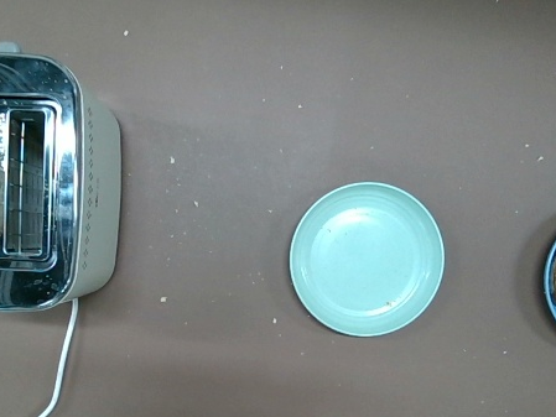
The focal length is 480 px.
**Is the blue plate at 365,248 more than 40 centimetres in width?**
no

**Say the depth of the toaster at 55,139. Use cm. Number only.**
45.5

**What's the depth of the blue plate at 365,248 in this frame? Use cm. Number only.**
62.5

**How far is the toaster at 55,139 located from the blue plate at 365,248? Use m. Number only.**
0.397

